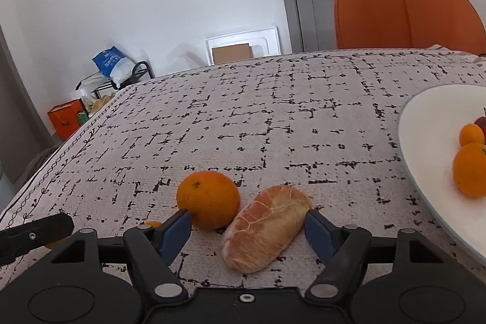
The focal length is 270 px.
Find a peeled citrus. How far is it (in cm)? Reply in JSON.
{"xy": [266, 232], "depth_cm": 14.8}
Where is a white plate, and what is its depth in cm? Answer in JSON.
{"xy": [427, 129], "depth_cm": 17.1}
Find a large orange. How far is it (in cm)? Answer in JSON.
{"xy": [208, 199], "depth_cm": 16.0}
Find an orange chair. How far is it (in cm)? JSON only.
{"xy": [406, 11], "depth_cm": 54.2}
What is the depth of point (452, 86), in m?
0.18
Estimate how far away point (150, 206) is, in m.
0.20
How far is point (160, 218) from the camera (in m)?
0.19
